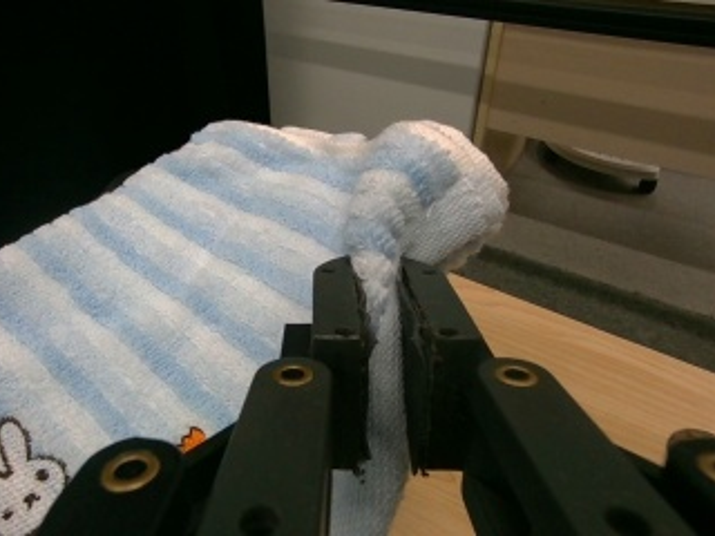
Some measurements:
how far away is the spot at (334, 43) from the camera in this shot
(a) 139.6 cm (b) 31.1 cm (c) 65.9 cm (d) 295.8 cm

(a)

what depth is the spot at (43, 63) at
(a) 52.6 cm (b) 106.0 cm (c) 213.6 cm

(b)

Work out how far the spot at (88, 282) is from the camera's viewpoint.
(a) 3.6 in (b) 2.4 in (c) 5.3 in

(c)

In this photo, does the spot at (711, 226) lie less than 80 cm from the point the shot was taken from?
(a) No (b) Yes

(a)

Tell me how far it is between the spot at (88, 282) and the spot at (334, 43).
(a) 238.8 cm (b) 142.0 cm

(b)

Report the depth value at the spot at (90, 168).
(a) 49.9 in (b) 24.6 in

(a)

